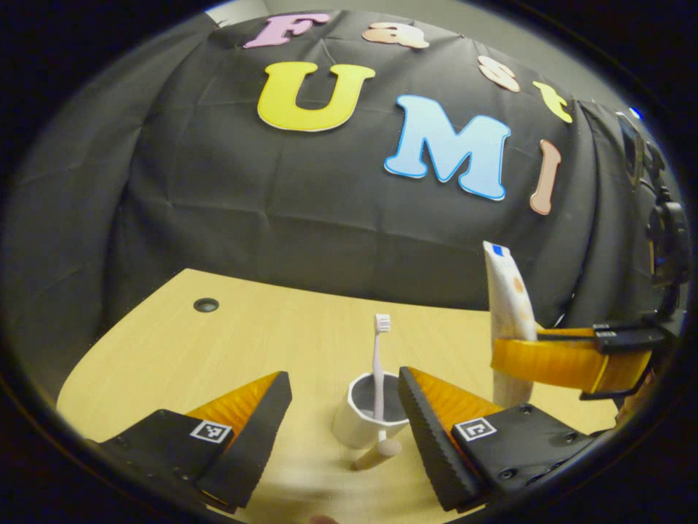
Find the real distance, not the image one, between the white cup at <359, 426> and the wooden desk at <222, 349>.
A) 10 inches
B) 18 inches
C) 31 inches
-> A
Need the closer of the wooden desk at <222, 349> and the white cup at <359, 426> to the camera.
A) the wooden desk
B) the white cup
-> B
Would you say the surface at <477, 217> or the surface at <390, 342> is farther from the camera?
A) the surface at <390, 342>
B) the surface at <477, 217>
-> B
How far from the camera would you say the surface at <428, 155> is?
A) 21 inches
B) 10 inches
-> A
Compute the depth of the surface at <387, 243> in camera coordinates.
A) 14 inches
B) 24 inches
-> B
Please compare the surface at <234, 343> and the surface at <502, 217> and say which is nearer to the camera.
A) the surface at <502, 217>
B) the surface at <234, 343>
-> B
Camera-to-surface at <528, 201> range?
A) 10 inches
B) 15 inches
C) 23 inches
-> C
